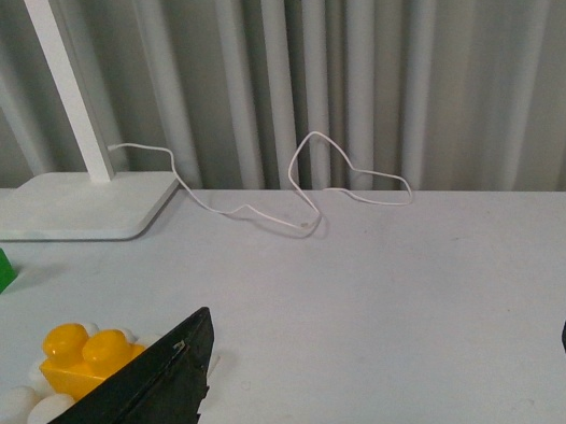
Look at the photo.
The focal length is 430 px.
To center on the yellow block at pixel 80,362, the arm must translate left.
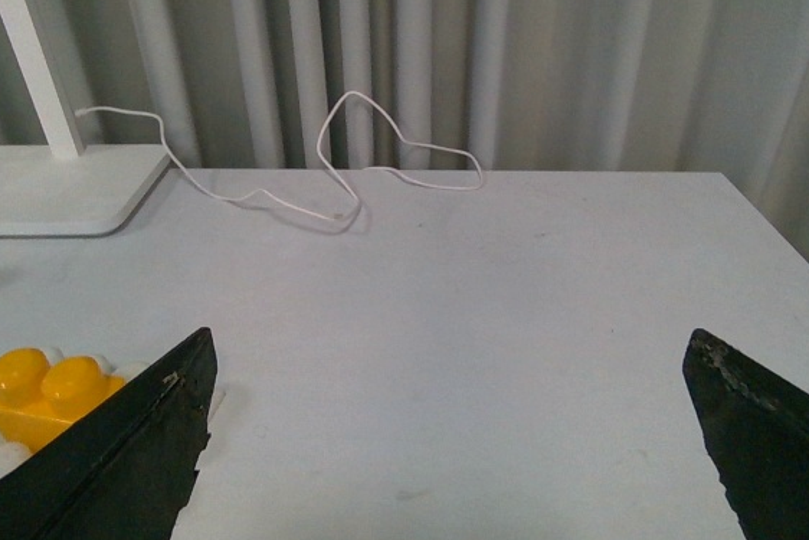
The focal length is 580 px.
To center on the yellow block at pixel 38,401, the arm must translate left.
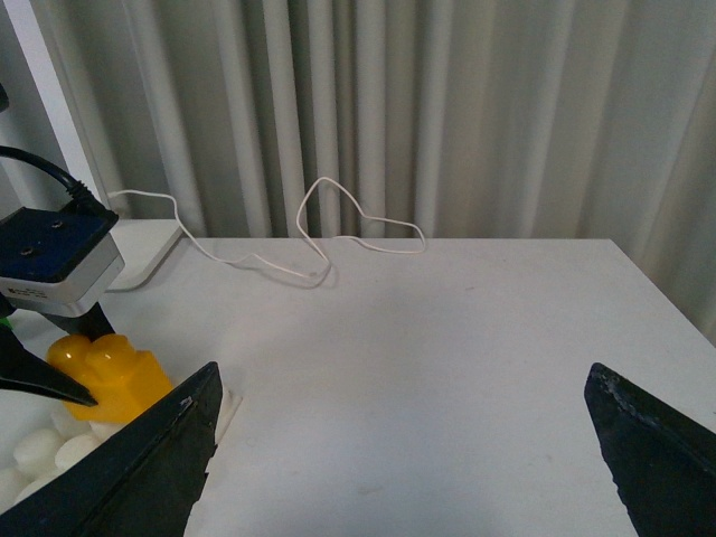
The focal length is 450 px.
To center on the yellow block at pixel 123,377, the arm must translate left.
